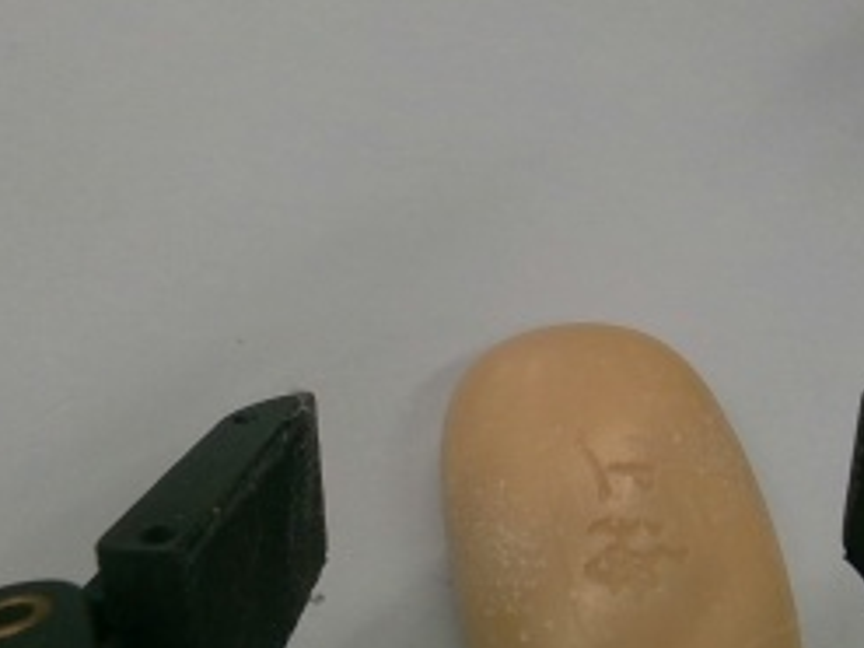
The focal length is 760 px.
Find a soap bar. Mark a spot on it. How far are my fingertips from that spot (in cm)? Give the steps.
Where the fingertips would meet: at (572, 446), depth: about 11.4 cm
Soap bar: at (624, 562), depth: about 12.6 cm
Ahead = object depth - fingertip depth = 12.6 - 11.4 = 1.2 cm
Right of the fingertips: about 1.0 cm
Down from the fingertips: about 2.0 cm
Distance = sqrt(ahead^2 + right^2 + down^2) = sqrt(1.2^2 + 1.0^2 + 2.0^2) = 2.5 cm
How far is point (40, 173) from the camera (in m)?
0.197
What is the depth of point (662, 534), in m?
0.129
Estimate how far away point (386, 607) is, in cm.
14.3
